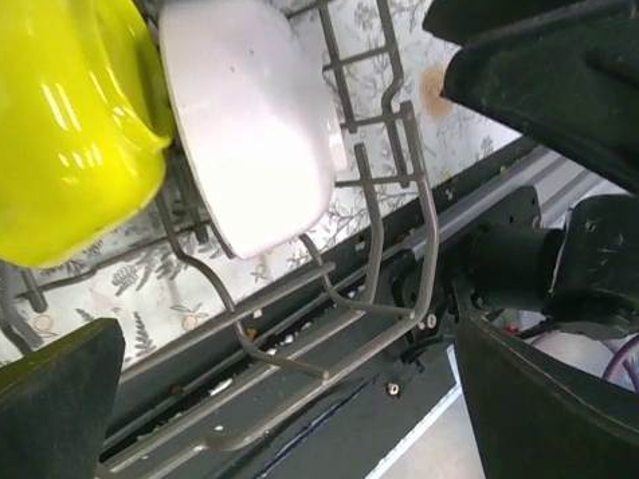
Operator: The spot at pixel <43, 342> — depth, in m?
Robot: 0.245 m
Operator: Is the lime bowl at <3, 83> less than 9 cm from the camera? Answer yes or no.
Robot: no
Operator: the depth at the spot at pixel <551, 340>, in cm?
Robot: 55.2 cm
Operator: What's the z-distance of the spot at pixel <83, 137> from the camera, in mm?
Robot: 161 mm
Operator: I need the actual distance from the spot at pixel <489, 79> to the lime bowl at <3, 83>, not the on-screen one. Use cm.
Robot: 12.4 cm
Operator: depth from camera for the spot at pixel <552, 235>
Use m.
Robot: 0.405 m
